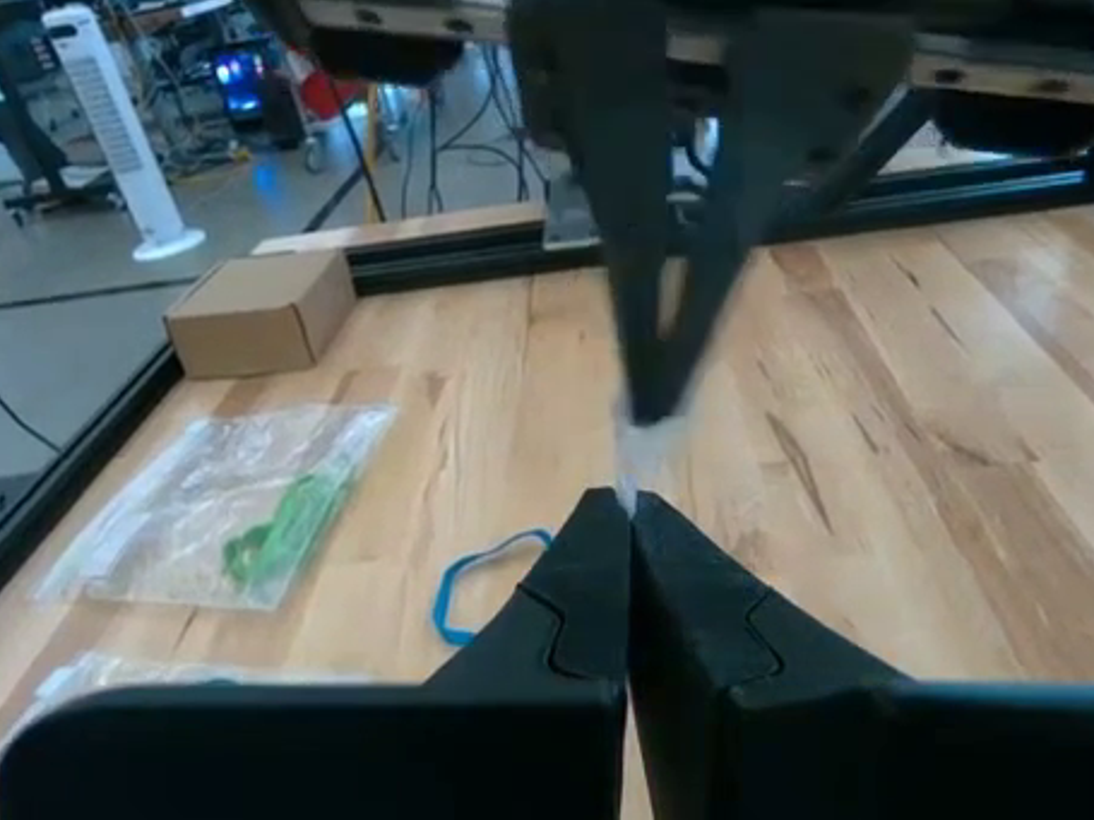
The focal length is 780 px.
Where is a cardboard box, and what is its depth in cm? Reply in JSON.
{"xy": [258, 316], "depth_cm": 55.3}
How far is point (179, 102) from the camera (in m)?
3.77
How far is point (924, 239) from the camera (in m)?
0.59
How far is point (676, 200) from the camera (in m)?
0.15
